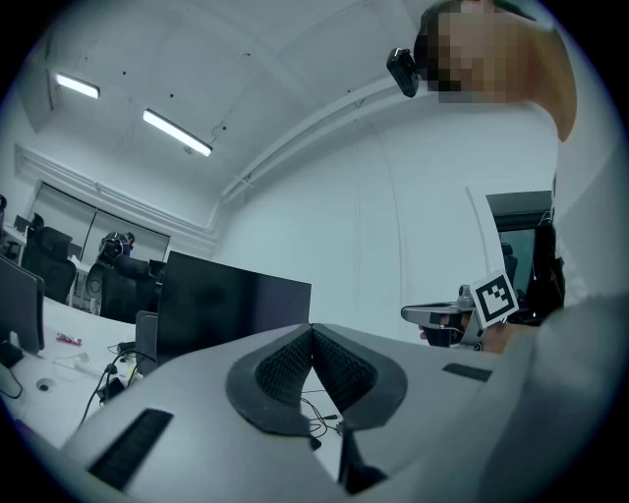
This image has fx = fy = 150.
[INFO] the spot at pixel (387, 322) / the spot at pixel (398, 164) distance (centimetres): 122.1
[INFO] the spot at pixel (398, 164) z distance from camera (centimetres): 103.3
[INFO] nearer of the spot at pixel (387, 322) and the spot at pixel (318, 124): spot at pixel (387, 322)
